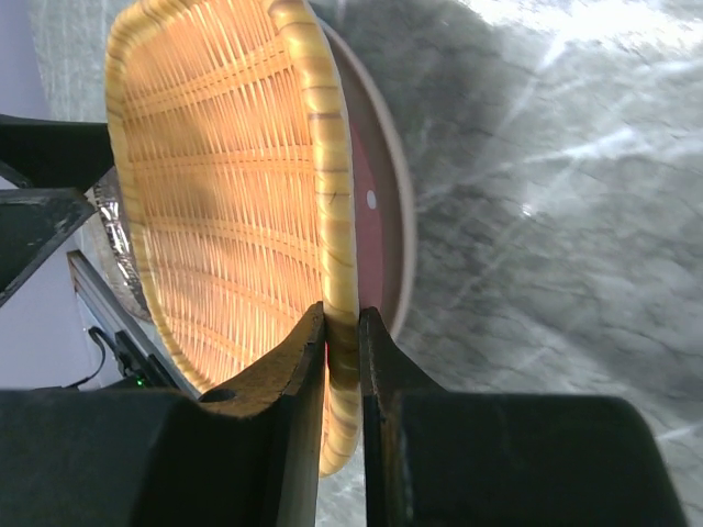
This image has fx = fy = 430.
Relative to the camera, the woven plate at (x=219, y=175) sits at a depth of 205 mm.
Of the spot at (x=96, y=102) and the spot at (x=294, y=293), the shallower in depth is the spot at (x=294, y=293).
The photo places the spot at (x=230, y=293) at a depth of 226 mm.
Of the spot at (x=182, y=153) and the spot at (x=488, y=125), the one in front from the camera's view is the spot at (x=488, y=125).
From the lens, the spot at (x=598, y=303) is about 136 mm away.
